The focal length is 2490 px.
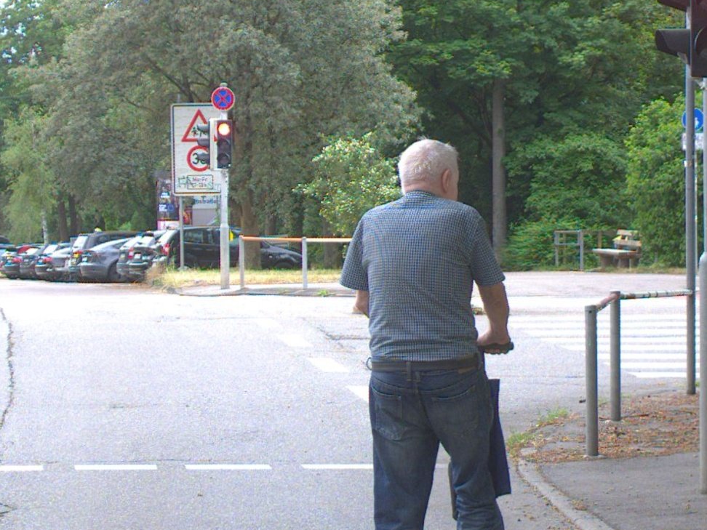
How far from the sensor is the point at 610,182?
2443 inches

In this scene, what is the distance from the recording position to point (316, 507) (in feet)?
44.9

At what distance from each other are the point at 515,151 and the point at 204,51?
13206 mm

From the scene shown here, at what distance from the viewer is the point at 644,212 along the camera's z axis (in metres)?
61.1

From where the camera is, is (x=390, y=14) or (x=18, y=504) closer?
(x=18, y=504)

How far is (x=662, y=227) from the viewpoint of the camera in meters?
50.6

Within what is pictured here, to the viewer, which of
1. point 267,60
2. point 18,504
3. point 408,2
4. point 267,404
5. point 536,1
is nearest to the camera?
point 18,504

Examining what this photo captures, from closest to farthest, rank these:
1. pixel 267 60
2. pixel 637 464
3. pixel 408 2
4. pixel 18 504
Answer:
pixel 18 504 → pixel 637 464 → pixel 267 60 → pixel 408 2

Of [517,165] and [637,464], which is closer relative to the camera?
[637,464]

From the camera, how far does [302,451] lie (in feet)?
54.8

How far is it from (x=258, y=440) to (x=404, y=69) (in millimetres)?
37237

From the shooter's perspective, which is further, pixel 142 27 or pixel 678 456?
pixel 142 27

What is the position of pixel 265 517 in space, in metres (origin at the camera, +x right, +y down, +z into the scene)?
(-0.46, 1.32, 13.12)

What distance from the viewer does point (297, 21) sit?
54.0 meters

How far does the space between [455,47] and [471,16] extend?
861mm

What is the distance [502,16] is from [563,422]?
1735 inches

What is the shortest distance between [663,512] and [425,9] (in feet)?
134

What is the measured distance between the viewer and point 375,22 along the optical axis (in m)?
52.9

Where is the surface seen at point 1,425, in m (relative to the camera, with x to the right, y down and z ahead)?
(-2.57, 1.17, 18.17)

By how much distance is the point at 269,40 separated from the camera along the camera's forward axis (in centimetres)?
5142

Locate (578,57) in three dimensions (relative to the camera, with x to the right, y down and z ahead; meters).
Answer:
(5.65, -5.18, 62.65)

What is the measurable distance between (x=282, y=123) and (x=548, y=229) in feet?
32.1

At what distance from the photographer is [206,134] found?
5471 cm
